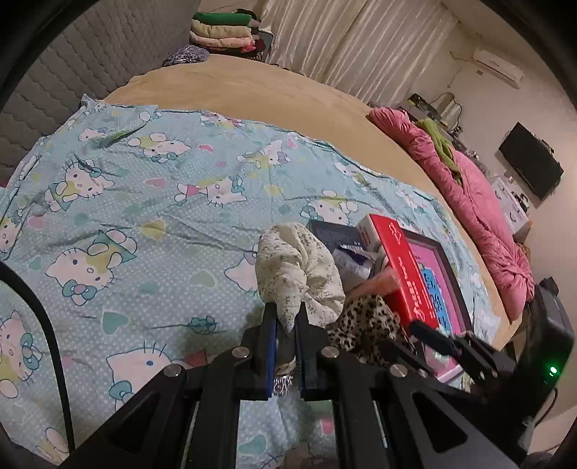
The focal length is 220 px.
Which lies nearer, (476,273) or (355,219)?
(355,219)

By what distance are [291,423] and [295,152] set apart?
0.512 m

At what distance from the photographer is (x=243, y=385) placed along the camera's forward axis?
0.067 m

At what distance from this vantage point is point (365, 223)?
0.970ft

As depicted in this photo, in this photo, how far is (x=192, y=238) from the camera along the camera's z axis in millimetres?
265

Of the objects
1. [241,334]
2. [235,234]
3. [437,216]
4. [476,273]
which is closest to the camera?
[241,334]

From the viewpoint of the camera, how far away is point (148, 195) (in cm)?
26.7

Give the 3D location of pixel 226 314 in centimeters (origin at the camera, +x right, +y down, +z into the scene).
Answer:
(-6.4, 6.7, 22.6)

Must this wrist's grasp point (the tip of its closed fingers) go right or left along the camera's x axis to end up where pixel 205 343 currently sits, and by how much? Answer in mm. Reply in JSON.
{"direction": "left", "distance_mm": 83}

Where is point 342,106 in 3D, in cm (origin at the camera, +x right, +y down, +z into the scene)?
(30.6, -80.1, 100.5)

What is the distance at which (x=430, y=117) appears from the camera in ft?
7.326

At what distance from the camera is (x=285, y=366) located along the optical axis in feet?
0.376

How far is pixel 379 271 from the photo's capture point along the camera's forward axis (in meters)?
0.256

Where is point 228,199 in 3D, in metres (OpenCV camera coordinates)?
(-0.089, -0.081, 0.326)

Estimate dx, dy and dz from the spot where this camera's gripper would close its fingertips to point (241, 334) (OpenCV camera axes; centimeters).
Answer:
(-4.7, 5.2, 9.0)

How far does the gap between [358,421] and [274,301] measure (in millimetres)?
75

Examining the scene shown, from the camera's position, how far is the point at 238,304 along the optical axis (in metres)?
0.240

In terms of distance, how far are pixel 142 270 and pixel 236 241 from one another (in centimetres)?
12.8

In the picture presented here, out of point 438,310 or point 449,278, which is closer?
point 438,310

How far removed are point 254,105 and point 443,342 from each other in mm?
715

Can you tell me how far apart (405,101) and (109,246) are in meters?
3.612

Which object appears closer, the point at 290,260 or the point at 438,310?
the point at 290,260

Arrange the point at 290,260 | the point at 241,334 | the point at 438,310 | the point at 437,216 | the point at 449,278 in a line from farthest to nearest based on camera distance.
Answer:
the point at 437,216 > the point at 449,278 > the point at 438,310 > the point at 241,334 > the point at 290,260

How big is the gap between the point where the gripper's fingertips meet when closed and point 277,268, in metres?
0.027

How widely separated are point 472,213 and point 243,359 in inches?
41.63

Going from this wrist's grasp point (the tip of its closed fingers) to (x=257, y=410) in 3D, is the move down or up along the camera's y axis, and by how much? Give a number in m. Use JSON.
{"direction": "down", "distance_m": 0.120}

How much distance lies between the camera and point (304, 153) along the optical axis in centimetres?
49.8
